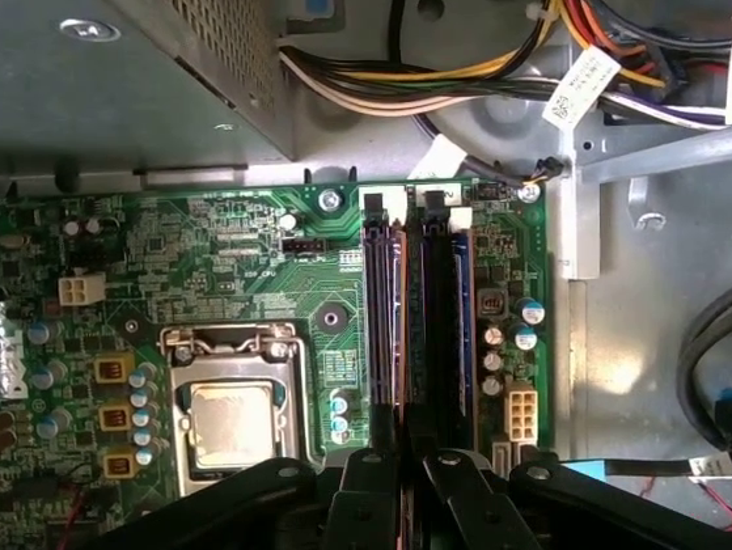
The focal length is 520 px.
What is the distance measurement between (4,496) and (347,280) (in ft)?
0.518

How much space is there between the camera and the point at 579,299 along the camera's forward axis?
20.8cm

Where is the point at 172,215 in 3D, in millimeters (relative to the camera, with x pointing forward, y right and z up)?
(188, -71, 22)

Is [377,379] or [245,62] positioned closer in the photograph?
[245,62]

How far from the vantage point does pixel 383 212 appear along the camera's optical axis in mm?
172

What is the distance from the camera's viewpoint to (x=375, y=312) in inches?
7.03

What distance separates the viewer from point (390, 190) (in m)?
0.179

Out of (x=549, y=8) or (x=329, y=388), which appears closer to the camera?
(x=549, y=8)

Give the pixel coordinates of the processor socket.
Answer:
(235, 423)

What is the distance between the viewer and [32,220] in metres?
0.188

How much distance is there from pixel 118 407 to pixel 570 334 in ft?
0.573

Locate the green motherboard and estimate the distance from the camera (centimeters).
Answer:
(229, 245), 18.9 centimeters

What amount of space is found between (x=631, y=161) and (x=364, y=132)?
9.2 centimetres

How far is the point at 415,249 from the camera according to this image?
0.175 m

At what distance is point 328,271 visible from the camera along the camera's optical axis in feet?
0.624

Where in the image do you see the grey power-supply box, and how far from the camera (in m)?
(70,62), 0.069 m

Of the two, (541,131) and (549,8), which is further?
(541,131)

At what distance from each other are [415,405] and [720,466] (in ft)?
0.361

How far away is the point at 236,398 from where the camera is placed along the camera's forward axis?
19.0 centimetres

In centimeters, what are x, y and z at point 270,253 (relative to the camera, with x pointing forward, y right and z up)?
(19.0, -3.5, 0.8)
